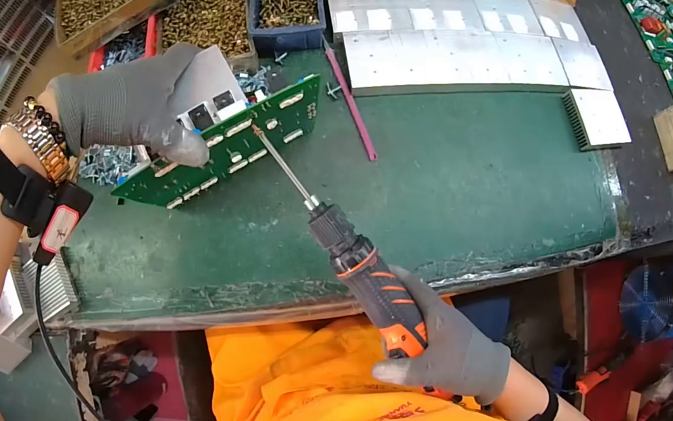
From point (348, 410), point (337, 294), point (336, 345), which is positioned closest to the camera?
point (348, 410)

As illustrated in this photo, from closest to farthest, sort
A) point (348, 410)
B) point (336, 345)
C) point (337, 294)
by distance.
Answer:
point (348, 410) → point (337, 294) → point (336, 345)

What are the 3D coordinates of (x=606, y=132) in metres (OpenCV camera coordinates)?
(0.390, -0.114, 0.410)

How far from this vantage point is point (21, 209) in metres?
0.173

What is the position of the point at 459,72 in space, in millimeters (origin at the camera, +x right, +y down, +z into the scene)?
(157, -174, 421)

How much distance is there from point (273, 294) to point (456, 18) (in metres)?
0.430

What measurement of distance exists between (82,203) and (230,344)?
0.321 metres

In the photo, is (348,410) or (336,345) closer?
(348,410)

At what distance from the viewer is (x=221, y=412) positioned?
0.468 meters

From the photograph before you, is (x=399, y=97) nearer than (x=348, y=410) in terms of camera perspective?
No

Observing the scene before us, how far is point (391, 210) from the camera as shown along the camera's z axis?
1.350ft

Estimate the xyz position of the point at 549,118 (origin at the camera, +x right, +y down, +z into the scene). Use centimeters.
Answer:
(30.2, -13.0, 44.2)

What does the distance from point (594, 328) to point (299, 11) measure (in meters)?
1.028

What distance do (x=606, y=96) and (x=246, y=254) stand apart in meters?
0.563

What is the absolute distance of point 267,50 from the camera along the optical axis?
1.434 feet

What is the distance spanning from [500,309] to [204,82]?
0.544 meters

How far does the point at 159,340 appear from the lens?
74.6 cm

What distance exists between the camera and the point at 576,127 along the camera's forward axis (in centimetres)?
43.3

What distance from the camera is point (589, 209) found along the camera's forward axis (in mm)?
416

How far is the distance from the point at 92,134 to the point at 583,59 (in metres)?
0.625

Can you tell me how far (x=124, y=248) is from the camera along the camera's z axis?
0.394 metres

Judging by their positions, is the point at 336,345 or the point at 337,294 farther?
the point at 336,345

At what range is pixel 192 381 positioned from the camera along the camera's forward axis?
0.755m
